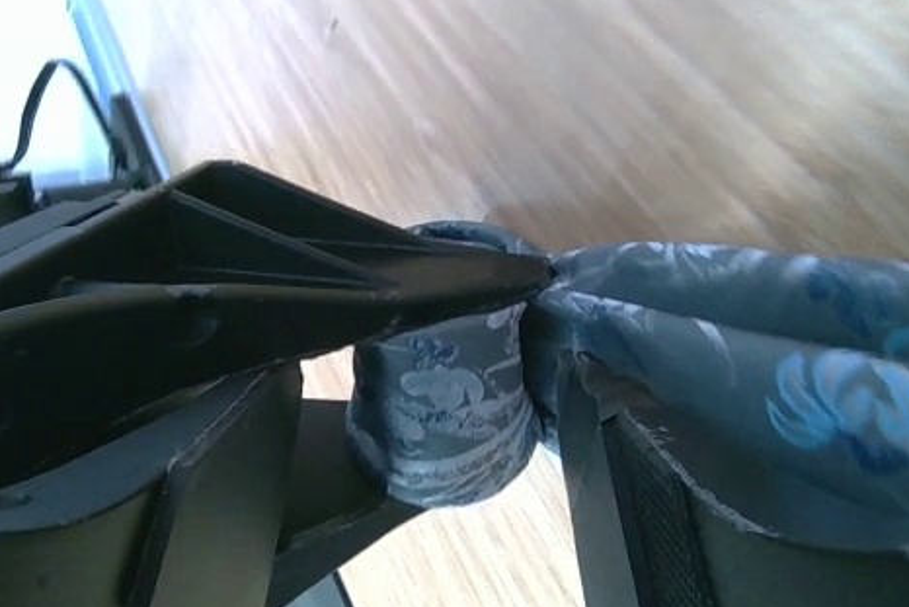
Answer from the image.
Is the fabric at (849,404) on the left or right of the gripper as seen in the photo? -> Right
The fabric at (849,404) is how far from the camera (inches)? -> 3.8 in
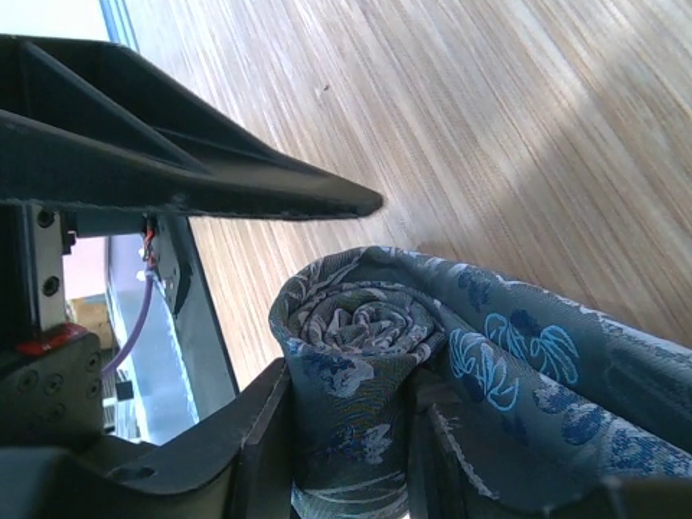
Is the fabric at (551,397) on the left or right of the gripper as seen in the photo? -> Right
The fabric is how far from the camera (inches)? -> 4.0 in
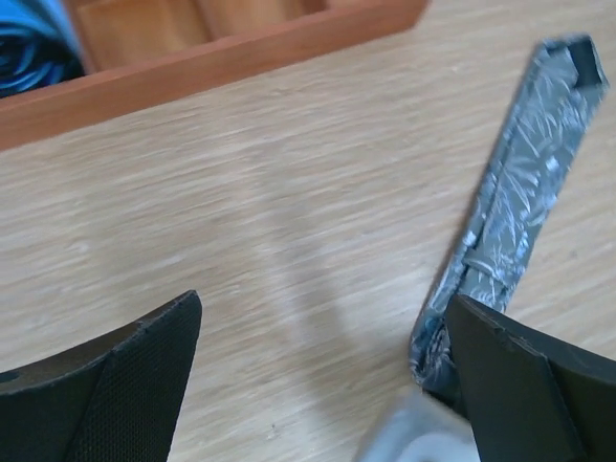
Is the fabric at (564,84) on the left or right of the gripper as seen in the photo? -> Right
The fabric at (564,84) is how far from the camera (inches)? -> 14.6 in
